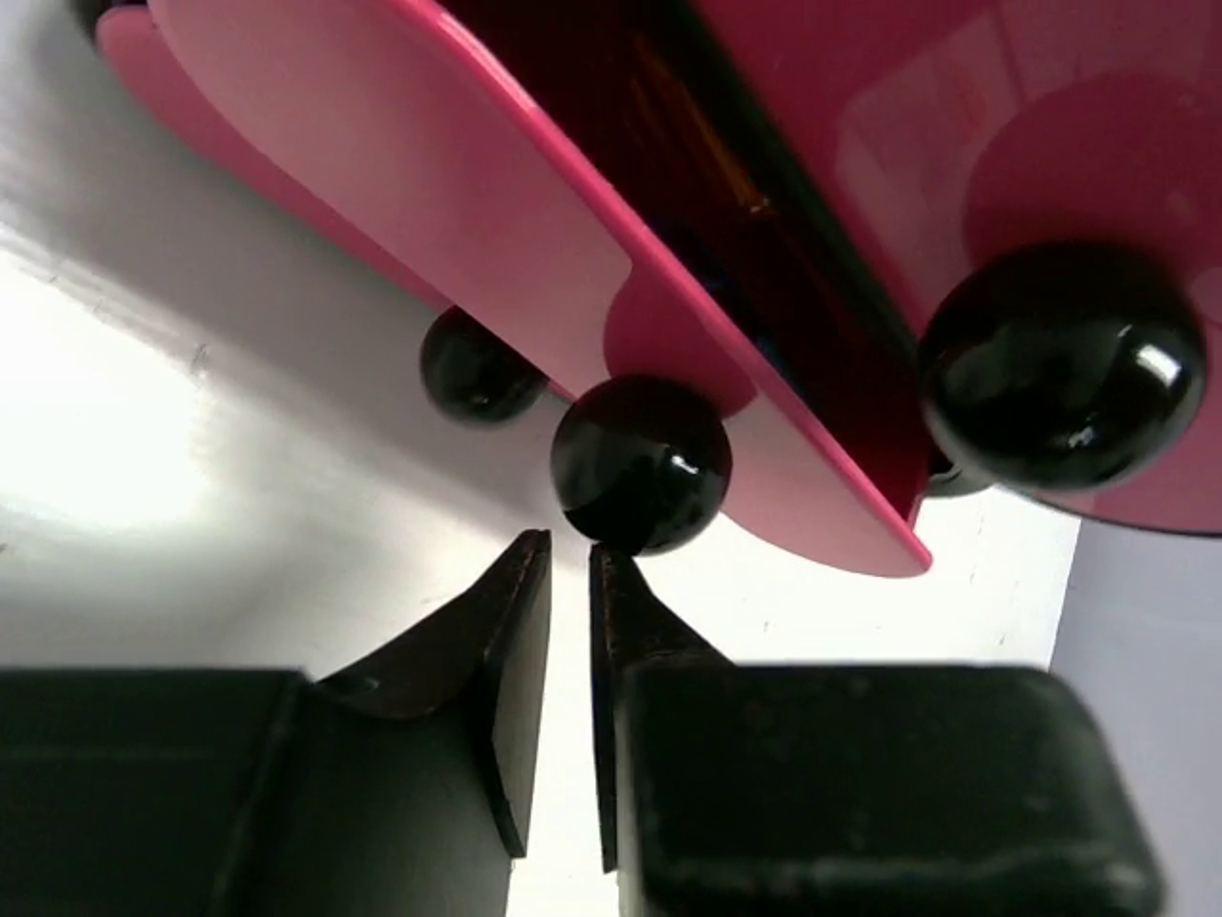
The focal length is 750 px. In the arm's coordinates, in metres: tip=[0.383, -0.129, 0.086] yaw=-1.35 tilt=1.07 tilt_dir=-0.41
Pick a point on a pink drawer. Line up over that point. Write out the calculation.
Pink drawer: at (478, 249)
Spot straight below the gripper: (379, 510)
Error right in the picture ≈ -0.033 m (measured in the arm's xy plane; from this camera angle, the point appears right of the landing spot)
Error up in the picture ≈ 0.053 m
Picture right, in the arm's axes = (cos(yaw), sin(yaw)) = (cos(-1.35), sin(-1.35)) = (0.219, -0.976)
Picture up, in the arm's axes = (-sin(yaw), cos(yaw)) = (0.976, 0.219)
Move = error right × picture right + error up × picture up = -0.033 × (0.219, -0.976) + 0.053 × (0.976, 0.219) = (0.045, 0.044) m
New position = tip + move = (0.383, -0.129) + (0.045, 0.044) = (0.428, -0.085) m
Distance to move = √(0.045² + 0.044²) = 0.063 m
Already lined up (within 0.02 m)? 0.063 ≥ 0.02, so no
